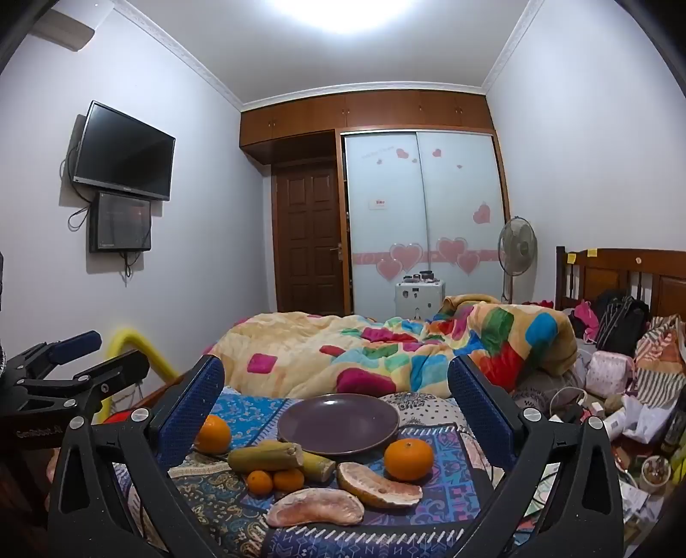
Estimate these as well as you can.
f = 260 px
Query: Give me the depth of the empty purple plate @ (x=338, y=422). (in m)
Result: Approx. 0.410m
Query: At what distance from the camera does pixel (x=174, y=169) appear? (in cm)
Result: Approx. 146.3cm
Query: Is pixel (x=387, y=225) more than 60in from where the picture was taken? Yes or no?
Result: Yes
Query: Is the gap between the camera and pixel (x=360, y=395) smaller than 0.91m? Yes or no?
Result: Yes
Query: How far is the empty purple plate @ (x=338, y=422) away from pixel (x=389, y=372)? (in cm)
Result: Approx. 33.4cm
